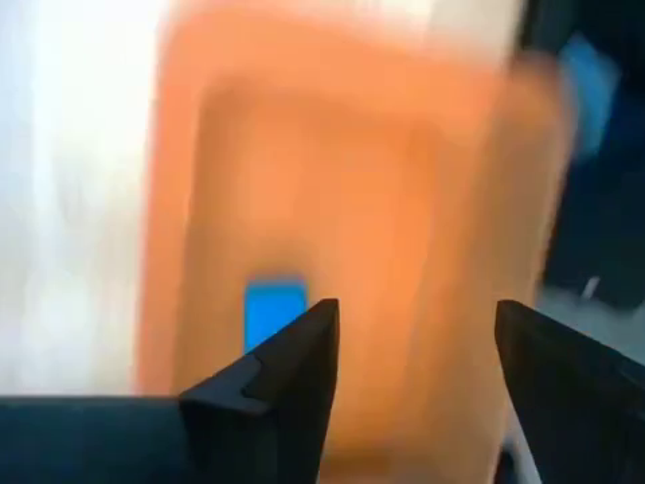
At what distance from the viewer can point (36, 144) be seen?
155 millimetres

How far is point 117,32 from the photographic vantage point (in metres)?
0.155

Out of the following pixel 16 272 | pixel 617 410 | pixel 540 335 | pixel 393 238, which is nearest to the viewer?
pixel 617 410

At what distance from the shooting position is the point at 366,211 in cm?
19.0

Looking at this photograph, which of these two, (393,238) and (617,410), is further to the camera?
(393,238)

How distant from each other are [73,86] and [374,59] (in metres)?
0.110

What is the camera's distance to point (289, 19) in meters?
0.168

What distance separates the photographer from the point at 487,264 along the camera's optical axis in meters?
0.209

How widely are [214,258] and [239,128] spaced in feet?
0.170

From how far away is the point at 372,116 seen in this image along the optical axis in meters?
0.183

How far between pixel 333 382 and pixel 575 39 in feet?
0.673

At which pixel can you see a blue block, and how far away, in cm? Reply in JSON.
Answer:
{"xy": [274, 312], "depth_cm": 16.1}

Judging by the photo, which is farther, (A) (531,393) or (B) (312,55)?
(B) (312,55)

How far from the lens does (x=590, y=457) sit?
2.47 inches

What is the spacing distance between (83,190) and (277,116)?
7.4 centimetres

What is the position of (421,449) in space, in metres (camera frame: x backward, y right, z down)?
(-0.208, 0.049, 0.102)

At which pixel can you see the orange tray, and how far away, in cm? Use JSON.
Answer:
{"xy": [378, 202], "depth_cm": 19.1}

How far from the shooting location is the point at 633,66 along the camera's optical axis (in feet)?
0.691

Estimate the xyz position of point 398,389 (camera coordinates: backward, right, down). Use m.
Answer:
(-0.209, 0.037, 0.072)
